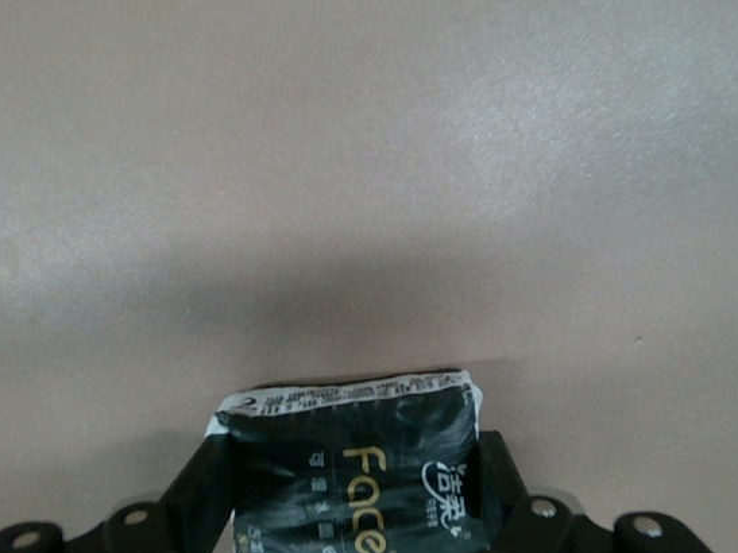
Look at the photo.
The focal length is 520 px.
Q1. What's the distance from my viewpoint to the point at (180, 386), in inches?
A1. 6.8 in

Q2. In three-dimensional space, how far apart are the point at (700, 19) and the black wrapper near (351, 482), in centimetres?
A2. 16.3 cm

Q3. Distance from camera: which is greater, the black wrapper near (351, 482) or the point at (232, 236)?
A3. The point at (232, 236)

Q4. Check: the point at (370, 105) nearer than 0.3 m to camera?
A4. Yes

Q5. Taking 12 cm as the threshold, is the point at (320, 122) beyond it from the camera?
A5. Yes

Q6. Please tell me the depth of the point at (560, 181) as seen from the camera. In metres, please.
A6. 0.153 m

